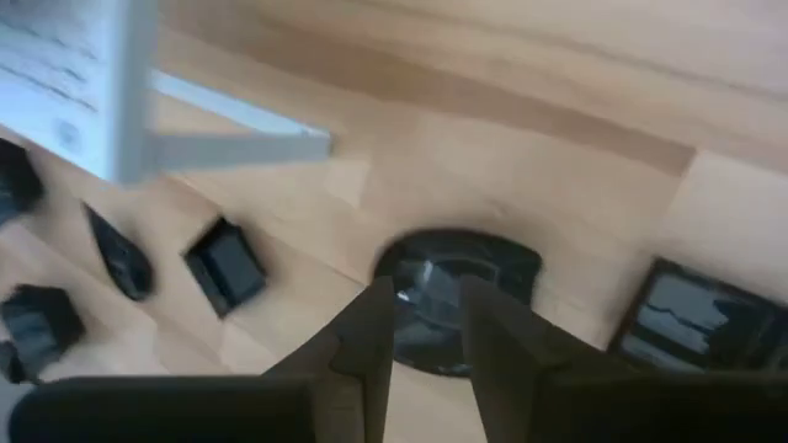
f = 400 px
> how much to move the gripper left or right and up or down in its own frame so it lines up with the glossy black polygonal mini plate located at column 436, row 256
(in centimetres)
In the end effector's frame, pointing the fingers straight at the glossy black polygonal mini plate located at column 436, row 256 calls for a shift of 1.2 cm to the right and 3.0 cm down.
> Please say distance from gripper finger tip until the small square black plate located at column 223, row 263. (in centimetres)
It measures 22.7 cm.
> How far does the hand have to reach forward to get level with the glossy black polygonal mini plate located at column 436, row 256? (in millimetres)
The glossy black polygonal mini plate located at column 436, row 256 is 86 mm ahead.
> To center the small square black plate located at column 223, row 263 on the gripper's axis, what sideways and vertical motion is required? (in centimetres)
To line the gripper up with the small square black plate located at column 223, row 263 in its own frame, it should move 13.3 cm to the left and 7.4 cm down.
